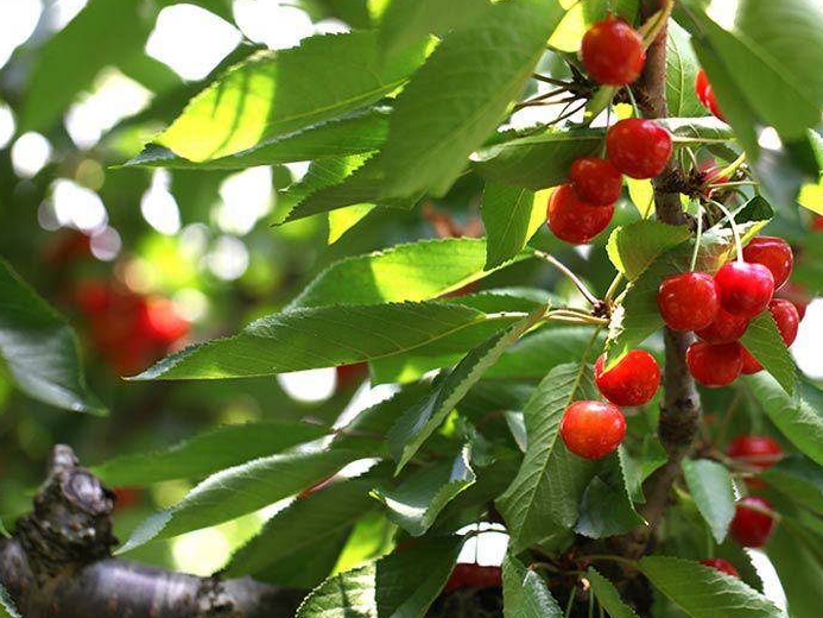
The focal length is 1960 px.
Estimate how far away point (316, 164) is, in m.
0.610
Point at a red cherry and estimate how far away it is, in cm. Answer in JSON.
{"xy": [613, 52], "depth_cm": 55.3}
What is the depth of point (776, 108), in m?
0.517
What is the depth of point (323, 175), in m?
0.611
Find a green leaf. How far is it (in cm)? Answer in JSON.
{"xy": [330, 339], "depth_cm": 63.1}
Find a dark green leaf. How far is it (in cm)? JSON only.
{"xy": [286, 93], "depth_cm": 58.2}
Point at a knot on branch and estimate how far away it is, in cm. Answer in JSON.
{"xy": [68, 518], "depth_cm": 77.4}
